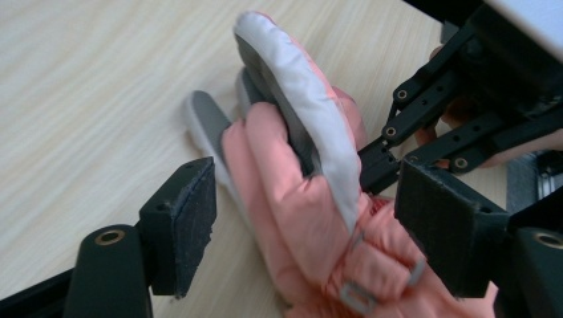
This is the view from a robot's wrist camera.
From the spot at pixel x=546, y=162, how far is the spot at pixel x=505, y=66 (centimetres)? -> 122.8 cm
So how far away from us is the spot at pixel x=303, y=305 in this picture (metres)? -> 0.151 m
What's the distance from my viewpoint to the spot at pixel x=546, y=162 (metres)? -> 1.027 m
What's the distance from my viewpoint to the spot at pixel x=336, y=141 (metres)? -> 0.131 m
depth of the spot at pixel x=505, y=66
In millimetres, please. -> 137 mm
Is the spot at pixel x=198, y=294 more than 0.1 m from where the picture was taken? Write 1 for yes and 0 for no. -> 1
